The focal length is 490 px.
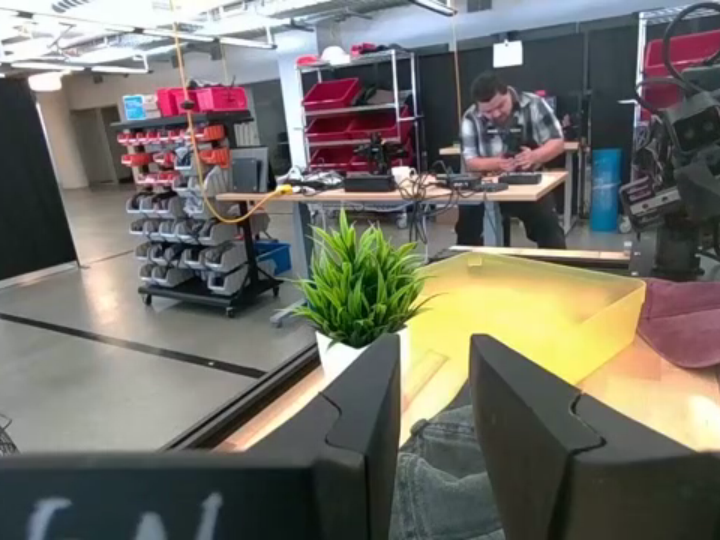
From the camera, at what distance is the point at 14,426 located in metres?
2.21

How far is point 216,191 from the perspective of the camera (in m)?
3.12

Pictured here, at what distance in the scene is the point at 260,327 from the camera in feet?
10.06

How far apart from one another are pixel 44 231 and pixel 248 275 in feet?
6.78

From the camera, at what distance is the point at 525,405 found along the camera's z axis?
7.0 cm

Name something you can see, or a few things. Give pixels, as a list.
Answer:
- grey hat [434, 473]

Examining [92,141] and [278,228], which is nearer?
[278,228]

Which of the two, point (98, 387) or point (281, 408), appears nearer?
point (281, 408)

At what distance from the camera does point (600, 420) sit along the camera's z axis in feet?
0.21

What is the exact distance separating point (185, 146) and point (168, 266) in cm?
89.1

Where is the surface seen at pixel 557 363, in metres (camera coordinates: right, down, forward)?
(0.177, 0.084, 0.424)

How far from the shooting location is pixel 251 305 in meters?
3.49

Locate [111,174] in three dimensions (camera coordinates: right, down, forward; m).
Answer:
(-2.738, -1.053, 5.549)

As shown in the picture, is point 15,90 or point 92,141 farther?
point 92,141

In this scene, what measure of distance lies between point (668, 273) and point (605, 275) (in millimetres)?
167

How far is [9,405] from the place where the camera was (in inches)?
95.02

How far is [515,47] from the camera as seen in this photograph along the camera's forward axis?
13.407 ft

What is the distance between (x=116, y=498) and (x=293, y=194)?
274.6cm
